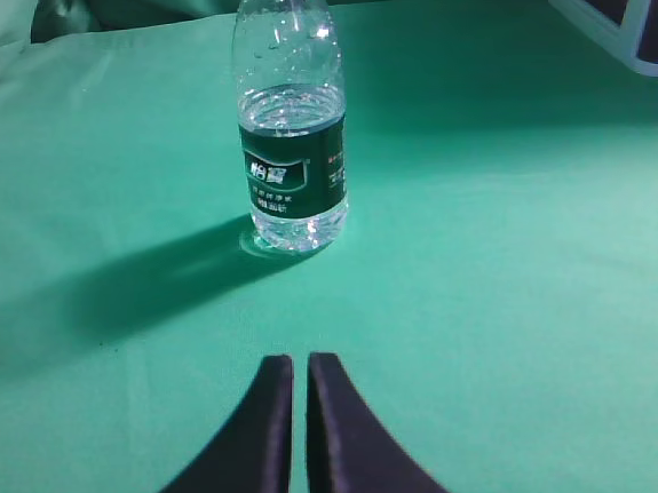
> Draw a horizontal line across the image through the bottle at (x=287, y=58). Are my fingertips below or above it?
below
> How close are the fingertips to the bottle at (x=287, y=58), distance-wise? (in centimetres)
19.9 centimetres
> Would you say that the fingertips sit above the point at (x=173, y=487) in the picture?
yes
